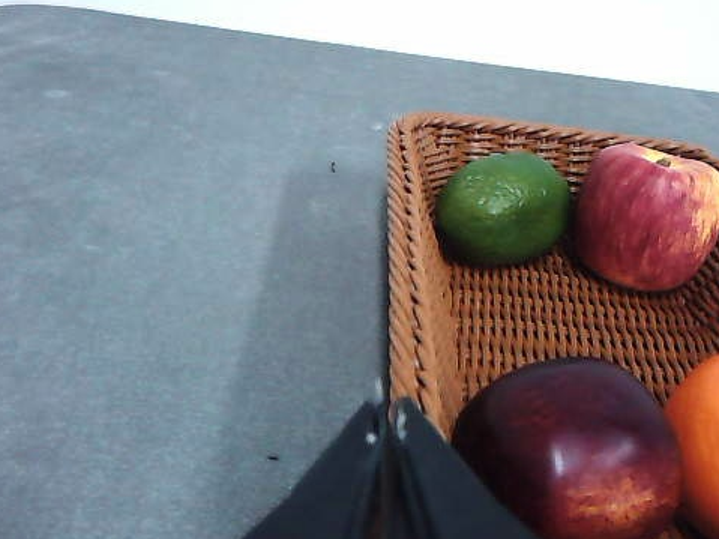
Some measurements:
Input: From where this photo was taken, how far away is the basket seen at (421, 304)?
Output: around 0.242 meters
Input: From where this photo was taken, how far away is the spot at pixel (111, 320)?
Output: around 0.319 meters
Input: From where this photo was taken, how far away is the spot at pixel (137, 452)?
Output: around 0.260 meters
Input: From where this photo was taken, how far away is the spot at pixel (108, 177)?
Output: around 0.427 meters
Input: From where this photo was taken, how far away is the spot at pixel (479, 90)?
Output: around 0.643 meters
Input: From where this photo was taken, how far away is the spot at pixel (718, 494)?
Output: around 0.207 meters
